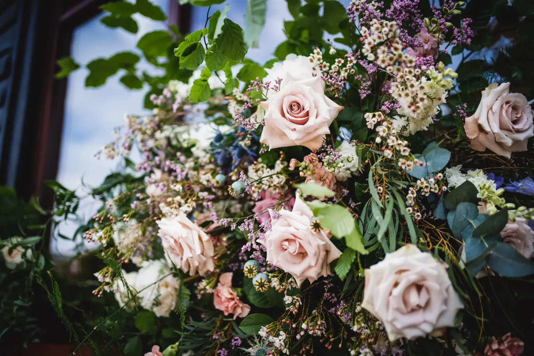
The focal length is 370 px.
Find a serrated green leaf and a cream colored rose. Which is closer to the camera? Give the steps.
Serrated green leaf: at (232, 41), depth ≈ 37.1 cm
Cream colored rose: at (410, 293), depth ≈ 28.1 cm
Depths: 28.1 < 37.1
Closer: cream colored rose
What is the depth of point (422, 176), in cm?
35.1
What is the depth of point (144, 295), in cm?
50.7
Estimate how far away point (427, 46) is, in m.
0.415
